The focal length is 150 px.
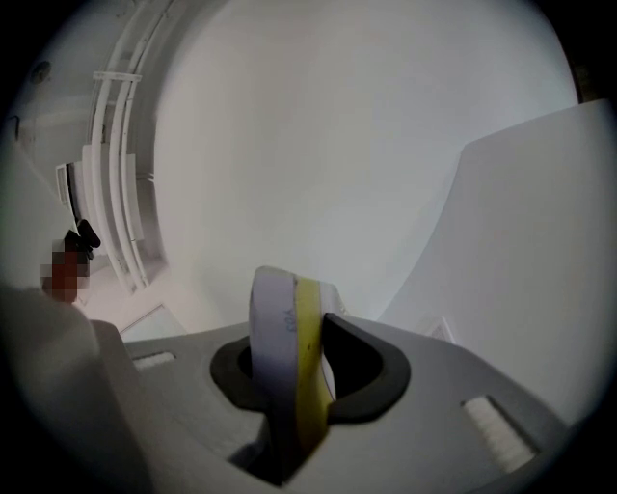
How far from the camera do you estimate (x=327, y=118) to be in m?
0.307

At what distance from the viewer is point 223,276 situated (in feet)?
2.124

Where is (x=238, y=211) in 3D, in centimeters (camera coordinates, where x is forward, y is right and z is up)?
(48.7, -25.6, 11.7)

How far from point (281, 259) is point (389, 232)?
35.3 centimetres

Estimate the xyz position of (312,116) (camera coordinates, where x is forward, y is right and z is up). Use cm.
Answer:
(31.6, 0.9, 34.3)

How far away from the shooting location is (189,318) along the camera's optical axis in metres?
0.770

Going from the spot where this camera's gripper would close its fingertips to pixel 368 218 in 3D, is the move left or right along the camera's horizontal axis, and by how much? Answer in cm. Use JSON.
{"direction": "right", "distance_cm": 16.1}

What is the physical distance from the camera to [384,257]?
377 millimetres

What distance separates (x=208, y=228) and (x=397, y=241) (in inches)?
28.23

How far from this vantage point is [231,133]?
15.49 inches

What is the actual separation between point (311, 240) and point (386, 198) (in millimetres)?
239

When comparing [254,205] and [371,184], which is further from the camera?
[254,205]

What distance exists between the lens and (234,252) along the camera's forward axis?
1.839 ft

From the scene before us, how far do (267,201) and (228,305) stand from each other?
616 mm

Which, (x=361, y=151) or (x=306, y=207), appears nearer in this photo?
(x=361, y=151)

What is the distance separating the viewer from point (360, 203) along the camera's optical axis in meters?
0.357

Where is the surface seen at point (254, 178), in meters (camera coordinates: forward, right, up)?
(0.437, -0.179, 0.214)

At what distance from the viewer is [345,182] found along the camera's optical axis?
35.3cm

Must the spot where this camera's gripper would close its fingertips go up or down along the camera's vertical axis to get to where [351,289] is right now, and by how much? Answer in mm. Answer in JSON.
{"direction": "down", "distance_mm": 93}

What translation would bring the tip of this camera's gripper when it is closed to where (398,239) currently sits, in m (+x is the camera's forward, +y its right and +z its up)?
(0.242, 0.241, 0.065)

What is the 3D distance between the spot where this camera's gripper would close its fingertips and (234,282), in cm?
63.4

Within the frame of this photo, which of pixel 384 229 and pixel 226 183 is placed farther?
pixel 226 183

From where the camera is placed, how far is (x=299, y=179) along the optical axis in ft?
1.294

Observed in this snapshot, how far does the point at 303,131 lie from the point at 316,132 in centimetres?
4.0

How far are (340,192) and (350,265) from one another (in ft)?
0.693
